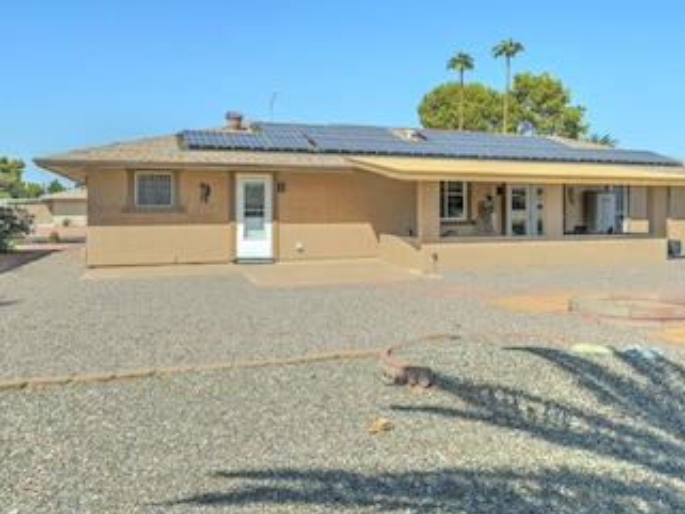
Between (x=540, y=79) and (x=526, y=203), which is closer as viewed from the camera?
(x=526, y=203)

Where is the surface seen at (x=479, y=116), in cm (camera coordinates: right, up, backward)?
(1097, 1127, -5606)

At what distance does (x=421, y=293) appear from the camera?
14094mm

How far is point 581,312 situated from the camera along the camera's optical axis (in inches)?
431

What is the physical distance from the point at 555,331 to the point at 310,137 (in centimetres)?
1501

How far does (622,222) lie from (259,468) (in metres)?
21.7

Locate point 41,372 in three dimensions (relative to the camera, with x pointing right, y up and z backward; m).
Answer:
(-3.00, -1.15, -7.94)

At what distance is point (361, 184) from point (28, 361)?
14.0m

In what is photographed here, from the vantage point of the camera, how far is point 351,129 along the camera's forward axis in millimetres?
25768

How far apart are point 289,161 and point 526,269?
7248mm

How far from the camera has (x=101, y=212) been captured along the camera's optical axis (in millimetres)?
19676

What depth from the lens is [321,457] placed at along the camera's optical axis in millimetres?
5210

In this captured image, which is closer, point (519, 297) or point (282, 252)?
point (519, 297)

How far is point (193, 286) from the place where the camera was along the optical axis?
51.3 feet

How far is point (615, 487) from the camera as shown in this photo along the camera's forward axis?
4518 millimetres

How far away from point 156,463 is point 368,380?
237 cm

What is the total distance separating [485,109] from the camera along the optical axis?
184ft

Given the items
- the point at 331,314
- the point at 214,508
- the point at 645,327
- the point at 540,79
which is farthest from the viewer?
the point at 540,79

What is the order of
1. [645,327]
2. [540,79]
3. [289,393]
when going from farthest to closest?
[540,79] → [645,327] → [289,393]

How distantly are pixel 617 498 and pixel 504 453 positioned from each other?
972 mm

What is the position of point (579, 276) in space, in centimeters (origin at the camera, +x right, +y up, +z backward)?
(569, -47, -1673)

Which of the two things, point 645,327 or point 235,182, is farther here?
point 235,182

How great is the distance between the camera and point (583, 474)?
4730mm
